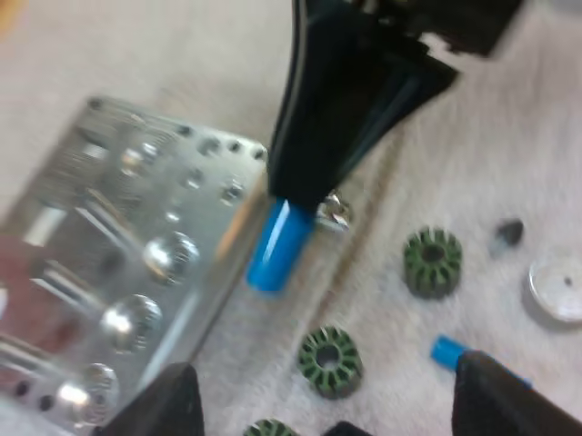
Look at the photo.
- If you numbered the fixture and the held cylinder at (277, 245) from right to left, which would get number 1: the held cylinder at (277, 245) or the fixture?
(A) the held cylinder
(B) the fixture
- A
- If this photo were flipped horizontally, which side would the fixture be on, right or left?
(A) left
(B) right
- B
